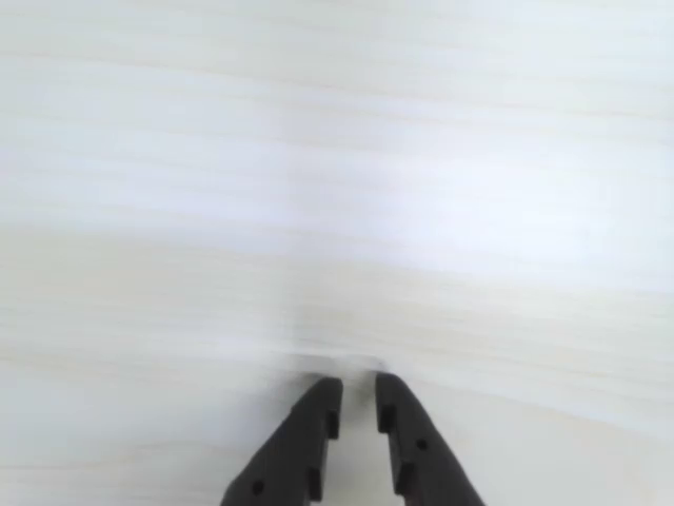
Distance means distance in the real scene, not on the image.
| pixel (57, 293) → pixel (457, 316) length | 14.0cm |
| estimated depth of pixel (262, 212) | 12.6cm |
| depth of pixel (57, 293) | 13.0cm |
